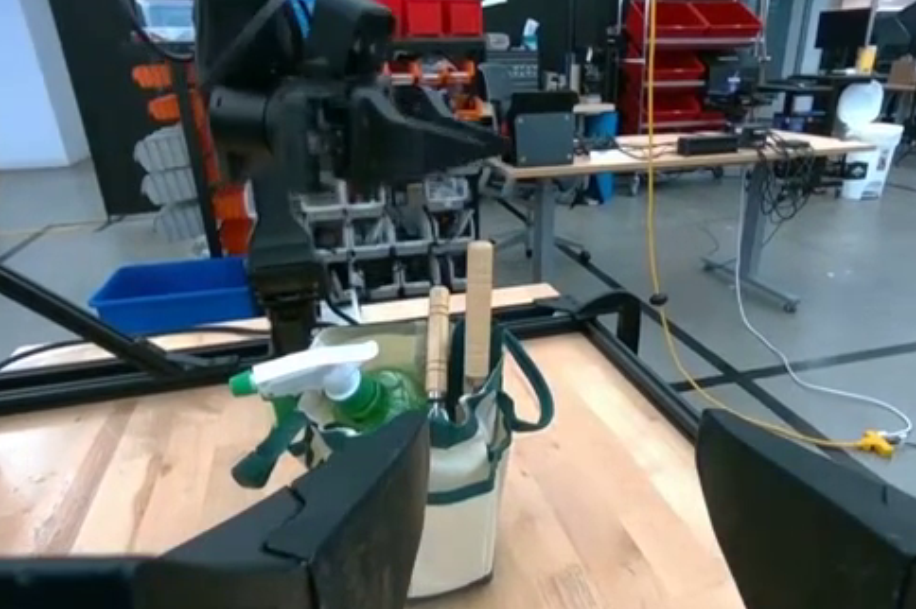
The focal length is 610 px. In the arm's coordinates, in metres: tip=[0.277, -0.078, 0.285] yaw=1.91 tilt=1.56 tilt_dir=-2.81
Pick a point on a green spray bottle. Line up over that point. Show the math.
Green spray bottle: pixel (318, 394)
Going straight down, the gripper lands: below the image
Offset right in the image ≈ -0.137 m
Offset up in the image ≈ 0.275 m
Image right, in the arm's axes = (cos(yaw), sin(yaw)) = (cos(1.91), sin(1.91)) = (-0.333, 0.943)
Image up, in the arm's axes = (-sin(yaw), cos(yaw)) = (-0.943, -0.333)
Move = offset right · image right + offset up · image up = -0.137 · (-0.333, 0.943) + 0.275 · (-0.943, -0.333) = (-0.214, -0.221) m
Target = tip + move = (0.277, -0.078) + (-0.214, -0.221) = (0.063, -0.299) m
Length of the move = √((-0.214)² + (-0.221)²) = 0.308 m
Already lined up (within 0.02 m)? 0.308 ≥ 0.02, so no
